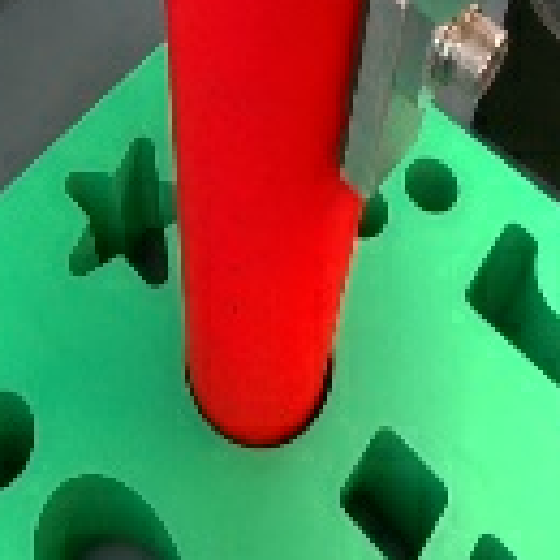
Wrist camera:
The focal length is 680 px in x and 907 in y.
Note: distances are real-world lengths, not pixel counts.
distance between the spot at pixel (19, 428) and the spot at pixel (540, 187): 10.1 in
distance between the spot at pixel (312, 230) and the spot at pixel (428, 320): 4.4 in
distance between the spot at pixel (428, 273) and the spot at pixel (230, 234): 5.0 in
